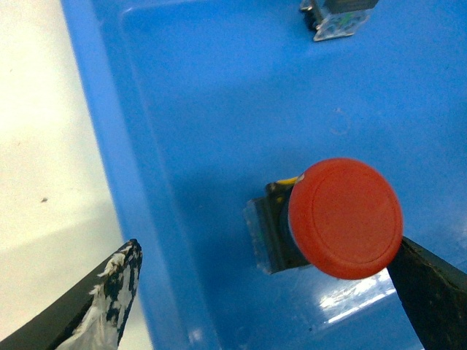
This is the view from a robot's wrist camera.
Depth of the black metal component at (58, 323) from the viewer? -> 6.3 cm.
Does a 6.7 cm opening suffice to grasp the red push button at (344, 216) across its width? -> Yes.
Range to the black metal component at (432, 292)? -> 7.9 cm.
